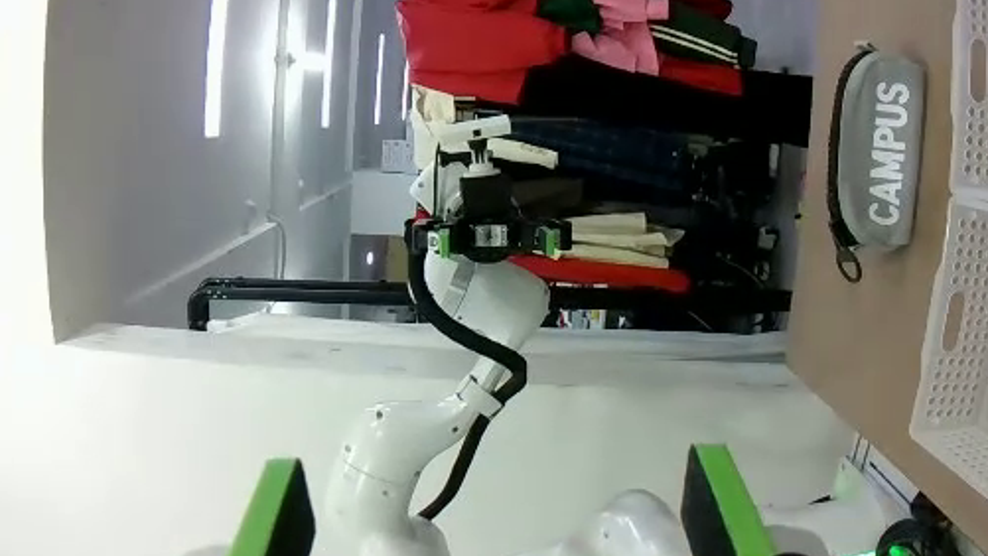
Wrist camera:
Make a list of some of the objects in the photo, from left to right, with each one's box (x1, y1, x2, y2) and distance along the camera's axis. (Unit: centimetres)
black clothing rack: [187, 278, 791, 331], 221.0 cm
red jacket: [511, 256, 690, 294], 198.9 cm

